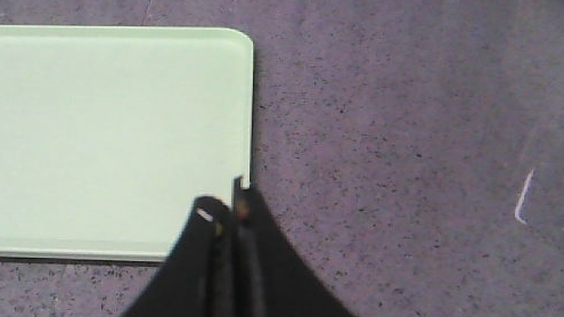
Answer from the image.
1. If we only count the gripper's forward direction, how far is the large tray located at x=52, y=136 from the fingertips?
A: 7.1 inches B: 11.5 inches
B
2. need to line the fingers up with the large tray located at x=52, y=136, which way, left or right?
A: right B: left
B
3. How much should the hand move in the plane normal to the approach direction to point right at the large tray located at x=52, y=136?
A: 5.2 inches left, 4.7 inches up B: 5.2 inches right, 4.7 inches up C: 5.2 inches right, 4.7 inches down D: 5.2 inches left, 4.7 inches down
D
